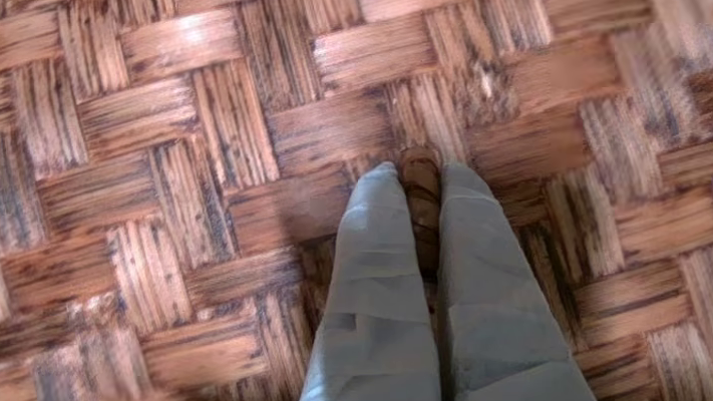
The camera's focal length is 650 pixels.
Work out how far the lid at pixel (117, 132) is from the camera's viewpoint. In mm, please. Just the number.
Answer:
159
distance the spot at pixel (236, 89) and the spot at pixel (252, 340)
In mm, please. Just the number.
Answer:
62
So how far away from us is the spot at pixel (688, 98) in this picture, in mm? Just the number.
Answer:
164
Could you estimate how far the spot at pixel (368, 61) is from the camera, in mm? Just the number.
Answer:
161
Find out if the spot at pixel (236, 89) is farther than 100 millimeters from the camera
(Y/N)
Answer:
Y
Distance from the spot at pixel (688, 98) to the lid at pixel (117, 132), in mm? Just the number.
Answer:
145
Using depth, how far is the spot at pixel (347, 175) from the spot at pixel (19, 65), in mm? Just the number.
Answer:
85
